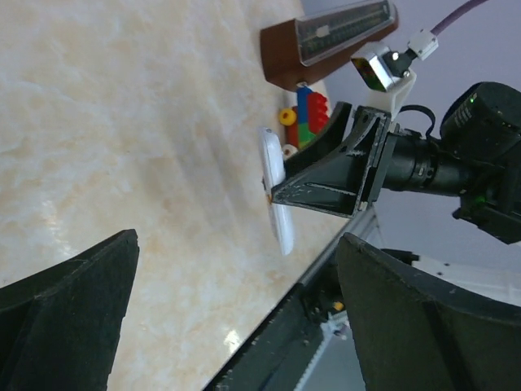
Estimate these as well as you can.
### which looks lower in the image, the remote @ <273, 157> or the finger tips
In the image, the finger tips appear lower than the remote @ <273, 157>.

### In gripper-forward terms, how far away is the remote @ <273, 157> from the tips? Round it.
Estimated 16 cm.

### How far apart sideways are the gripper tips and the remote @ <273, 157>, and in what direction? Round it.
About 4 cm to the right.

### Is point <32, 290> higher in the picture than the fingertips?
No.

